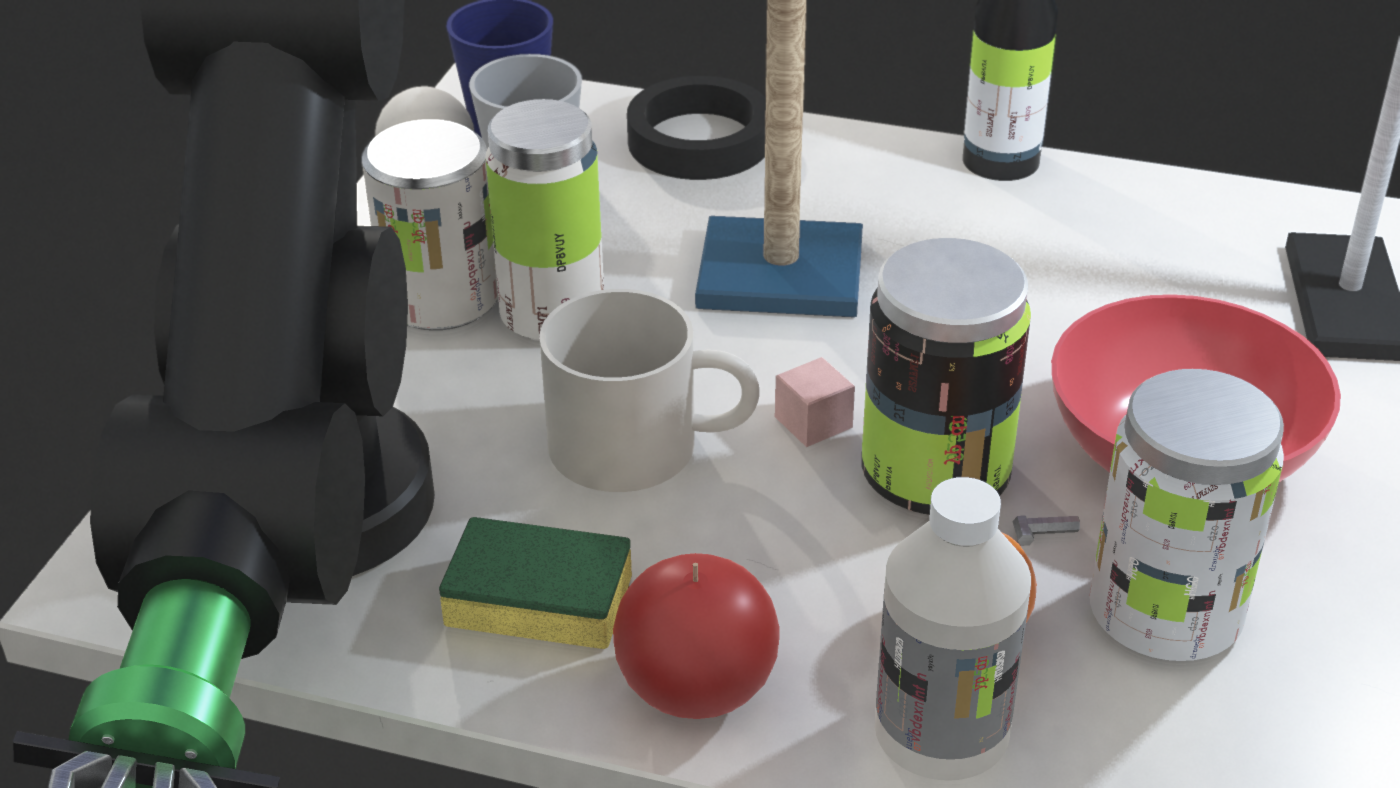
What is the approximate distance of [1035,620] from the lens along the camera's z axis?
0.980 m

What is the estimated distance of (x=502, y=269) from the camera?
1.143 m

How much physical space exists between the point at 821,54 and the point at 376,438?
190.0 cm

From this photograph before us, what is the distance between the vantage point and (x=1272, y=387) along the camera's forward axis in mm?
1089

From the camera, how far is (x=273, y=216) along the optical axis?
0.891m

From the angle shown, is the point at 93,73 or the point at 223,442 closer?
the point at 223,442

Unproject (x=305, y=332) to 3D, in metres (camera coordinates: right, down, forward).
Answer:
(-0.185, -0.029, 0.900)

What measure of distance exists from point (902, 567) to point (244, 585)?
292 millimetres

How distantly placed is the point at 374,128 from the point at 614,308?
166.2 centimetres

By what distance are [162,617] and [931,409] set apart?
0.398m

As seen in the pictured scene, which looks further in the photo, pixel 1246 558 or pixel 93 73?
pixel 93 73

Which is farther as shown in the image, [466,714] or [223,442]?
[466,714]

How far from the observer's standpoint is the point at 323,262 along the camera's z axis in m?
0.913

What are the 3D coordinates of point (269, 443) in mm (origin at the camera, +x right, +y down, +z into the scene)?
(-196, 23, 873)

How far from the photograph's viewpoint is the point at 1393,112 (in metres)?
1.099

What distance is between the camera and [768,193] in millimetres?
1175

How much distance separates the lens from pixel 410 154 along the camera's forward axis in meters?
1.130
